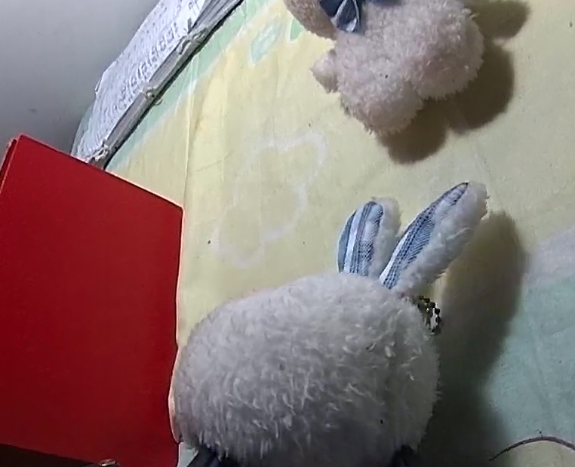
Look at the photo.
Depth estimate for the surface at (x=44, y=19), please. 70.4 centimetres
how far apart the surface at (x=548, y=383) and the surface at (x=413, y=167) 11.2 centimetres
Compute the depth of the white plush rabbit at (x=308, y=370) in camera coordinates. 12.2 centimetres
